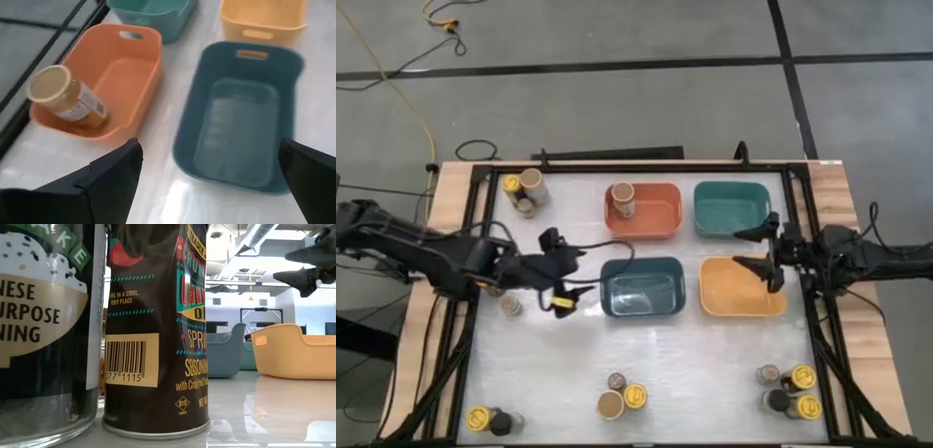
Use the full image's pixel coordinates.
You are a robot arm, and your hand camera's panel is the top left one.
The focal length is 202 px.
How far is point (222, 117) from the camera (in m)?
0.329
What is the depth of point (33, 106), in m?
0.281
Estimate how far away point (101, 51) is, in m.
0.379
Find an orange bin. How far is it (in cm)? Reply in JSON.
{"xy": [135, 71], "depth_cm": 39.4}
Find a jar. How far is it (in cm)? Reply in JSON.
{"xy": [64, 96], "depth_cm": 25.0}
